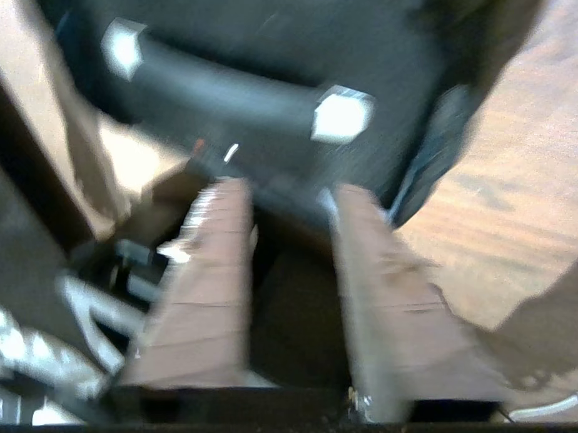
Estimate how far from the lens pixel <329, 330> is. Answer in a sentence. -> Pixel <329, 330> sits about 21.5 inches away.
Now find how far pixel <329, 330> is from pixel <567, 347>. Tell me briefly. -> Somewhere around 12.8 inches.
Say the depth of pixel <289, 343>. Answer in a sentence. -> That's 20.2 inches.
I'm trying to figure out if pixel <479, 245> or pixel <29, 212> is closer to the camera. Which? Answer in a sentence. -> The nearer one is pixel <479, 245>.
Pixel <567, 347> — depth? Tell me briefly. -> Looks like 22.5 inches.
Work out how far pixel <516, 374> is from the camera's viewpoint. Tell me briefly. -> Roughly 25.5 inches from the viewpoint.
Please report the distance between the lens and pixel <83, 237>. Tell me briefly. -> Roughly 38.3 inches.
